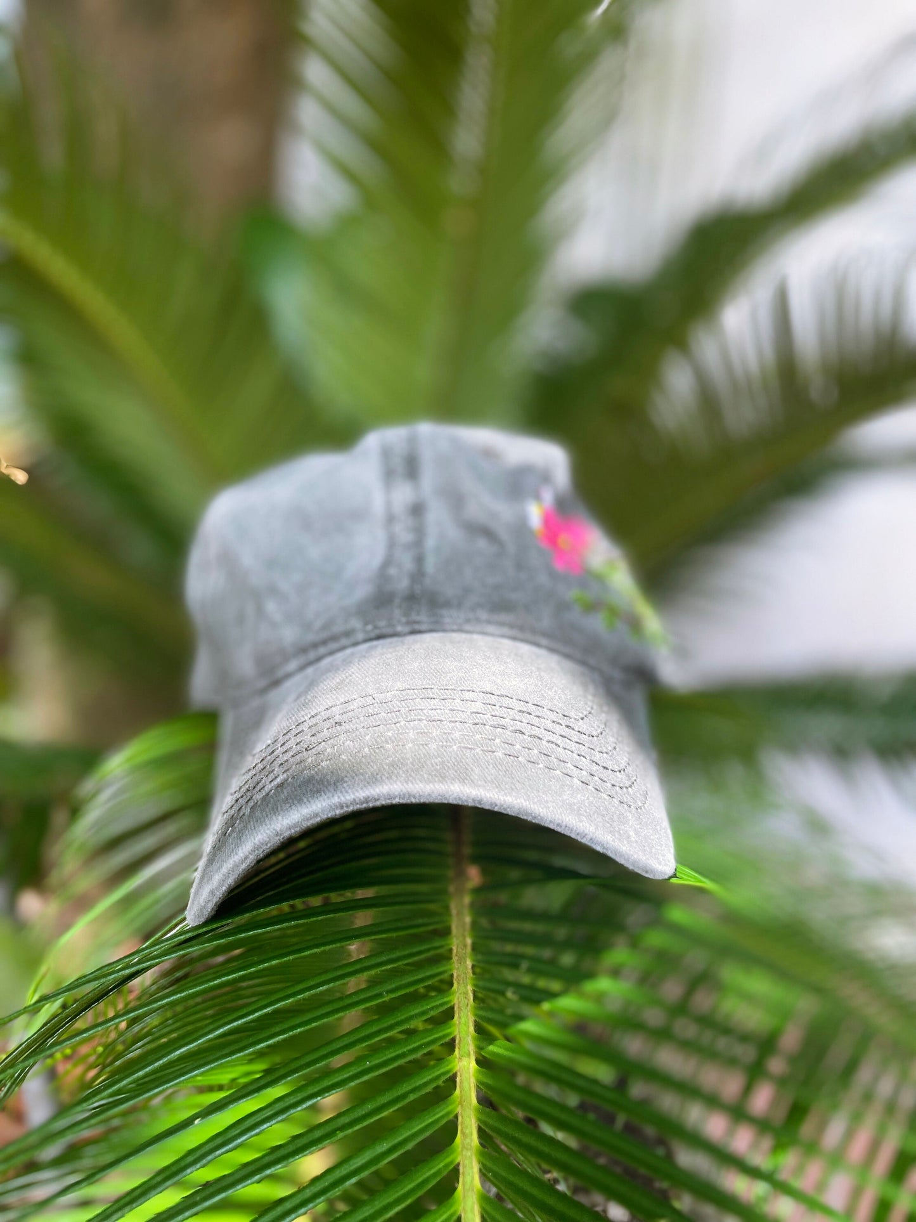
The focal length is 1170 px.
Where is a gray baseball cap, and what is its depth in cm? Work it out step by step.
Position in the image: (421, 648)
Endpoints: (191, 607), (645, 685)
Apparent span = √((645 − 191)² + (685 − 607)²) = 461 px
True span ≈ 16.9 cm
Depth = focal length × true span ÷ apparent span = 1170 × 16.9 ÷ 461 = 42.9 cm
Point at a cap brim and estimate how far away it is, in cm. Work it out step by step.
Position in the image: (440, 753)
Endpoints: (231, 749), (638, 742)
Apparent span = √((638 − 231)² + (749 − 742)²) = 407 px
True span ≈ 13.3 cm
Depth = focal length × true span ÷ apparent span = 1170 × 13.3 ÷ 407 = 38.2 cm
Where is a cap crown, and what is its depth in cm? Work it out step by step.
Position in the image: (388, 560)
Endpoints: (191, 582), (579, 512)
Apparent span = √((579 − 191)² + (582 − 512)²) = 394 px
True span ≈ 14.8 cm
Depth = focal length × true span ÷ apparent span = 1170 × 14.8 ÷ 394 = 43.9 cm
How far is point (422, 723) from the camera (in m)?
0.383
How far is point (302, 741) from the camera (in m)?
0.387
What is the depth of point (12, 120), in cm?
63.6
